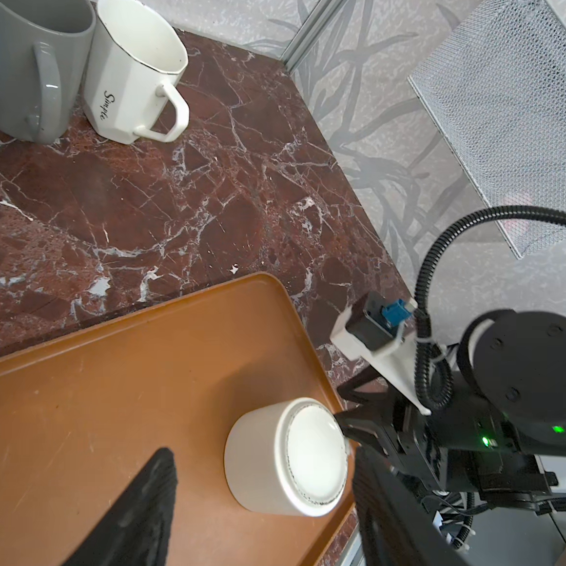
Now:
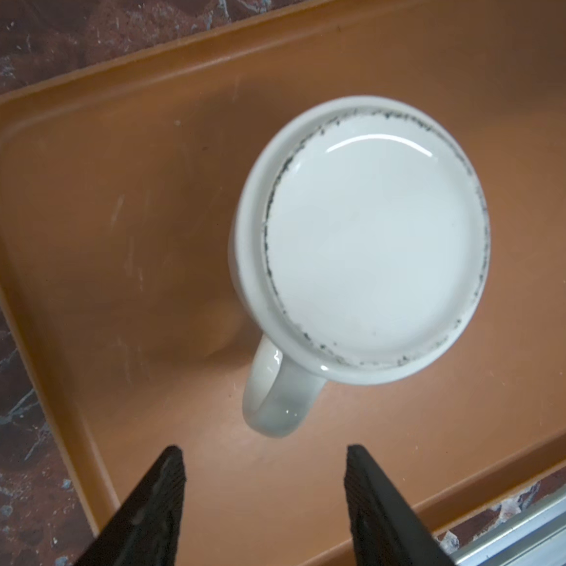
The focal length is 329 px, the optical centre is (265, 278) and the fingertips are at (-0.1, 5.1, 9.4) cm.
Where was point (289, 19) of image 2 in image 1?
[119, 322]
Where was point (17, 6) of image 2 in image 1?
out of view
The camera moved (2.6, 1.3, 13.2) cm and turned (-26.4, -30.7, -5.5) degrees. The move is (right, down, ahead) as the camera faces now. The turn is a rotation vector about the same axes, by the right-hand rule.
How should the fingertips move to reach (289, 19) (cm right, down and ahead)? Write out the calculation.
In image 1: (119, 322)
Lens distortion: small, but non-square pixels can throw off triangulation
Depth by eye ≈ 16.5 cm
Right of the camera ≈ 1.2 cm
Down from the camera ≈ -12.2 cm
Offset = (right, down, depth) - fingertips = (1.2, -12.2, 16.5) - (-0.1, 5.1, 9.4) = (1.3, -17.3, 7.1) cm
Between the fingers? no
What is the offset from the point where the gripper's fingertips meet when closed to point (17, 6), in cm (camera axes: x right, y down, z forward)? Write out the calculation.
In image 1: out of view, so can't triangulate
Depth by eye ≈ 15.7 cm
Right of the camera ≈ -11.9 cm
Down from the camera ≈ -12.2 cm
Offset = (right, down, depth) - fingertips = (-11.9, -12.2, 15.7) - (-0.1, 5.1, 9.4) = (-11.8, -17.3, 6.3) cm
Between the fingers? no
